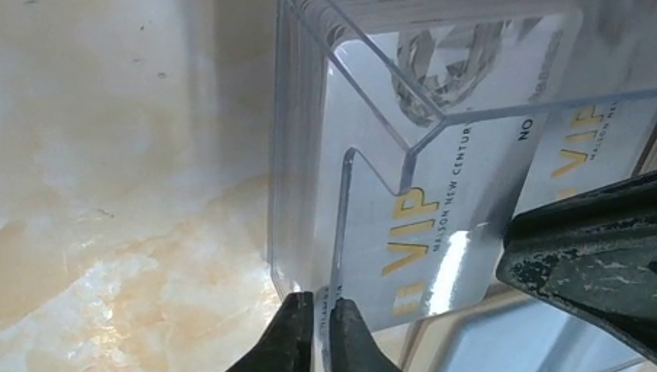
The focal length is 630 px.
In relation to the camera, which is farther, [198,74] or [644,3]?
[644,3]

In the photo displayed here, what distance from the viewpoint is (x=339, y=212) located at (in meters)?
0.14

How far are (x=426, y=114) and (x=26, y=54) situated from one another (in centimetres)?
7.9

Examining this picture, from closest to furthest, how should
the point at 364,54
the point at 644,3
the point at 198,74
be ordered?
the point at 364,54, the point at 198,74, the point at 644,3

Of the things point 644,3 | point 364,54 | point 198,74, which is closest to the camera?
point 364,54

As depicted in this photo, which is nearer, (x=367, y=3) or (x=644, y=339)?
(x=367, y=3)

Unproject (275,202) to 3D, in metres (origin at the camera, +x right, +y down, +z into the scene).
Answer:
(-0.014, 0.005, 0.167)

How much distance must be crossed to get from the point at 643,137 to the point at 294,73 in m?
0.13

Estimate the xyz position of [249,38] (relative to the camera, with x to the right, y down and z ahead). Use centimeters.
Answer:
(-1.7, -3.2, 13.9)

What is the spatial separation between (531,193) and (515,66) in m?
0.07

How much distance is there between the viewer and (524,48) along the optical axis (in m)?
0.13

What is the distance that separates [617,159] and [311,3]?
126mm

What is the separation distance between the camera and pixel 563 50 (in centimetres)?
13.5

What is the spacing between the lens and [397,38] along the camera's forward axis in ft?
0.38

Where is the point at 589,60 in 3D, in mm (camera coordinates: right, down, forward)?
(69, -33, 171)

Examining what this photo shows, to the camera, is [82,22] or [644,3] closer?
[82,22]

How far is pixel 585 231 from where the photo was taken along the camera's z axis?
0.14 meters

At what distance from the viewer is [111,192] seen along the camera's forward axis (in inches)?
5.83

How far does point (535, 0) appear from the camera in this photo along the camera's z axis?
13.2cm

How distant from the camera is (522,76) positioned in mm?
134

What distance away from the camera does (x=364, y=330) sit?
116 mm

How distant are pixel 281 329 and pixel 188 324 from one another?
79 mm

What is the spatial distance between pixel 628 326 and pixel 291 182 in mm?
88
